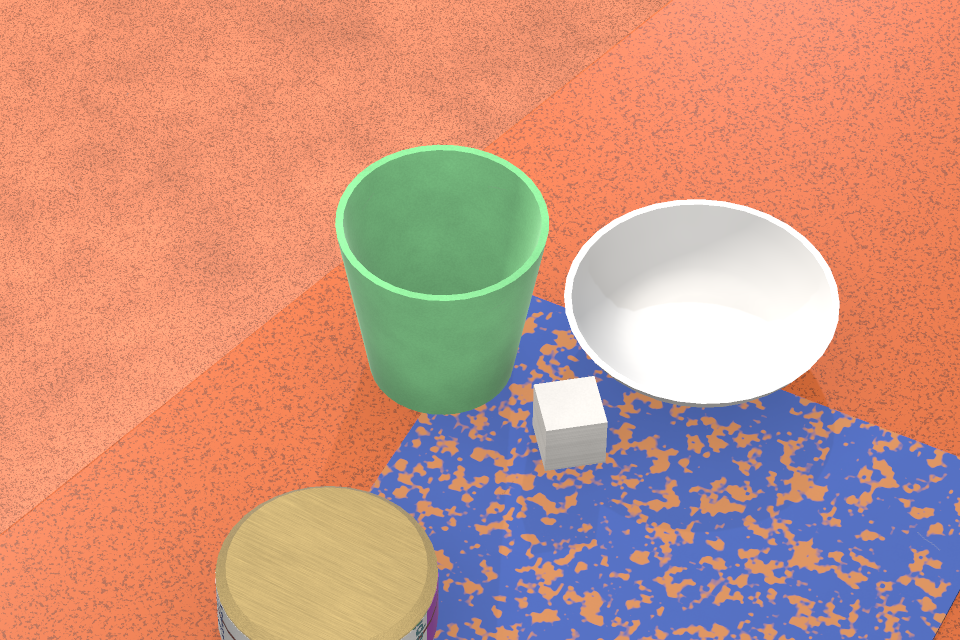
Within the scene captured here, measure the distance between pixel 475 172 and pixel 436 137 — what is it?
4.522ft

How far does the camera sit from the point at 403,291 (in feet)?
5.233

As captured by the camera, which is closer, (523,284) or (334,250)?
(523,284)

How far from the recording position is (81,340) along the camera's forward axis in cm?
289.0

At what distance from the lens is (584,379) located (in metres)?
1.643

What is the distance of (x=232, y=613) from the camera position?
1553 mm

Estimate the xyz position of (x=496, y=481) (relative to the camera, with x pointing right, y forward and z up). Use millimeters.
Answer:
(7, 1639, -64)

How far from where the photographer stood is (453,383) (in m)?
1.643

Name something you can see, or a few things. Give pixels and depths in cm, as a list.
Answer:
- cube [569, 423]: 162.7 cm

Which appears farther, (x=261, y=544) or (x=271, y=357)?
(x=271, y=357)

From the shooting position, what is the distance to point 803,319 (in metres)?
1.682

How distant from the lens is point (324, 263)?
9.650ft

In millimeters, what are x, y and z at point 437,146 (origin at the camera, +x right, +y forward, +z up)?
(-17, 1647, 70)

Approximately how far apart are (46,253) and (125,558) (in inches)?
53.15

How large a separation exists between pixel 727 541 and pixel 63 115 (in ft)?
4.899

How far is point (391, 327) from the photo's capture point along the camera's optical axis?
1.618 m

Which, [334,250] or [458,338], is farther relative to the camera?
[334,250]

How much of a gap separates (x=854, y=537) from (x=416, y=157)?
9.09 inches
